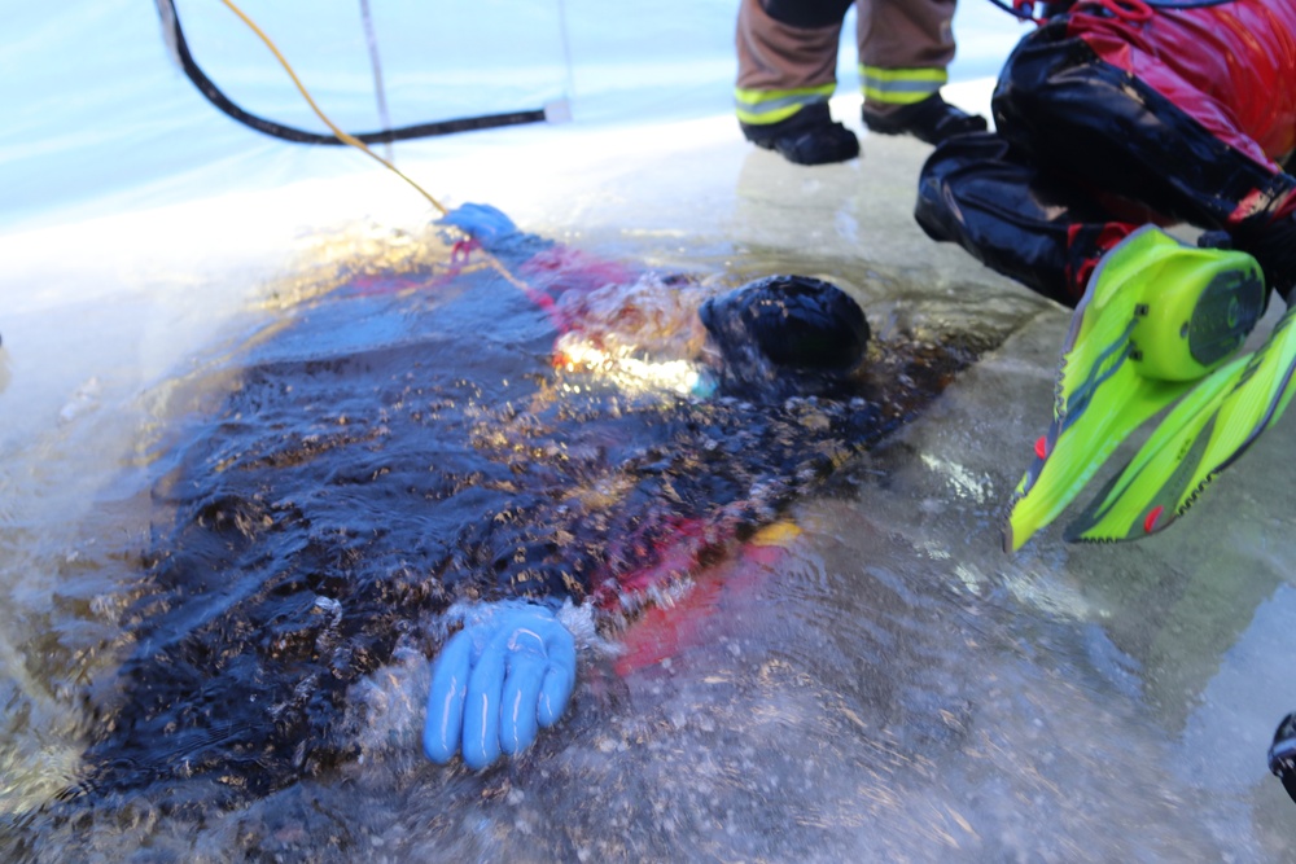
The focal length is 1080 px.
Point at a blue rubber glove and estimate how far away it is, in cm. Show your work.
Position in the image: (498, 683)
Endpoints: (437, 762), (552, 613)
Size in the image = √((552 − 437)² + (762 − 613)²) = 188 px
Physical size ≈ 17.6 cm
Distance from the camera = focal length × physical size / size in the image = 1080 × 17.6 / 188 = 101.1 cm
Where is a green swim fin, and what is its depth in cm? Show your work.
Position in the image: (1133, 358)
Endpoints: (1003, 539), (1216, 249)
Size in the image = √((1216 − 1003)² + (539 − 249)²) = 360 px
Physical size ≈ 38.6 cm
Distance from the camera = focal length × physical size / size in the image = 1080 × 38.6 / 360 = 115.8 cm
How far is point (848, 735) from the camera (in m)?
0.962
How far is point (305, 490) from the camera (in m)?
1.295
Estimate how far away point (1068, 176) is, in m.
1.458
